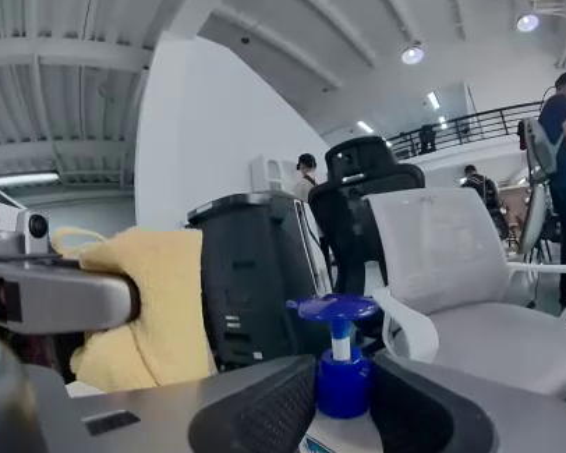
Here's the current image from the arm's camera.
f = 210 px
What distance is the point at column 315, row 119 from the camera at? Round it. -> 6.24 metres.
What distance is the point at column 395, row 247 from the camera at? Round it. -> 0.56 metres.
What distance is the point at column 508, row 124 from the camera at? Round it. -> 2.97 metres.
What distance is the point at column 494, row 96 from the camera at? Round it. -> 3.21 metres.
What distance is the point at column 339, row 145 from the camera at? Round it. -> 0.82 metres.
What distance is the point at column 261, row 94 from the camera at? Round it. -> 2.91 metres.
